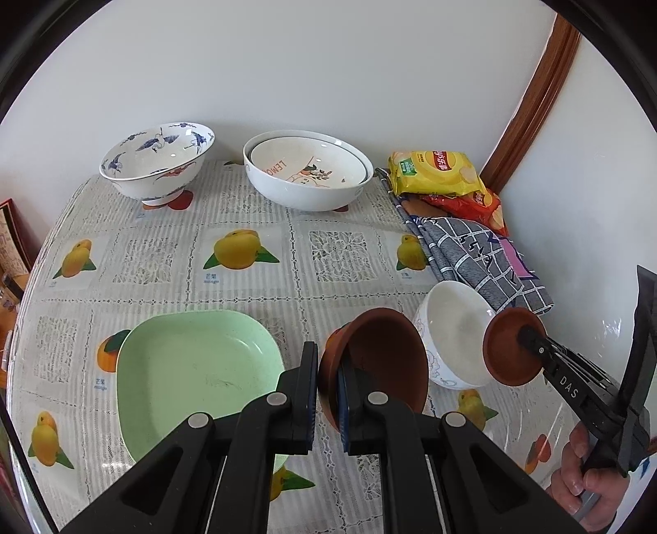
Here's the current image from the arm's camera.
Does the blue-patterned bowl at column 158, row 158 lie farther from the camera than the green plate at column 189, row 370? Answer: yep
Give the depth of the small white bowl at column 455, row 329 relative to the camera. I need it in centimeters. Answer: around 27.6 cm
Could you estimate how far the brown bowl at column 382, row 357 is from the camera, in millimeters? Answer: around 133 mm
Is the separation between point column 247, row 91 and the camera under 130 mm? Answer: nope
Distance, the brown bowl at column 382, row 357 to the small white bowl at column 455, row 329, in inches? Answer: around 7.6 in
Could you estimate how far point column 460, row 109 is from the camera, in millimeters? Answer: around 399 mm
